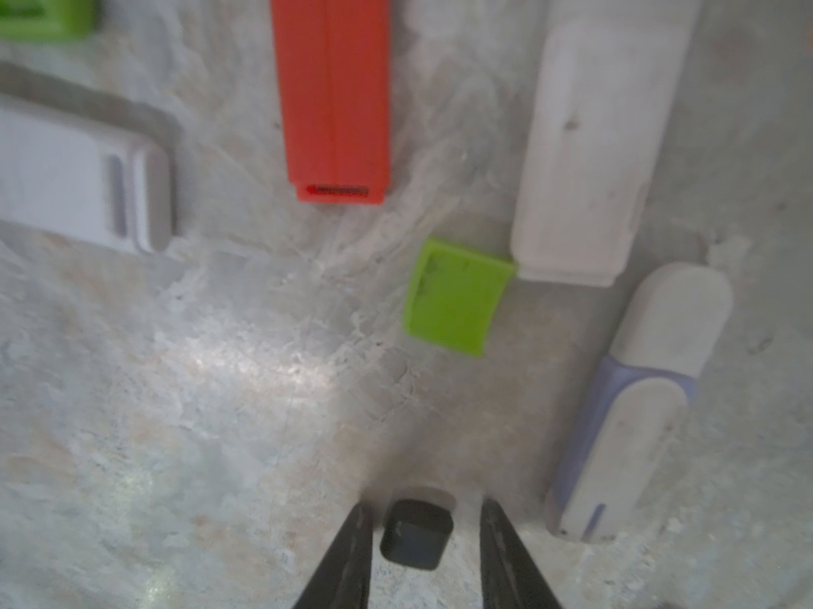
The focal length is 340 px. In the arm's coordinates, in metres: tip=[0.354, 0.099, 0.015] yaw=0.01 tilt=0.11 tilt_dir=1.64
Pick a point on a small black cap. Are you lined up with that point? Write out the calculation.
Small black cap: at (415, 536)
Where the gripper would land: (428, 517)
Offset right in the image: about -0.003 m
Offset up in the image: about -0.001 m
Image right, in the arm's axes = (cos(yaw), sin(yaw)) = (cos(0.01), sin(0.01)) = (1.000, 0.010)
Image up, in the arm's axes = (-sin(yaw), cos(yaw)) = (-0.010, 1.000)
Move = offset right * image right + offset up * image up = -0.003 * (1.000, 0.010) + (-0.001) * (-0.010, 1.000) = (-0.003, -0.001) m
Target = tip + move = (0.354, 0.099) + (-0.003, -0.001) = (0.351, 0.098) m
Distance to move = sqrt((-0.003)^2 + (-0.001)^2) = 0.003 m
Lined up (within 0.02 m)? 0.003 < 0.02, so yes
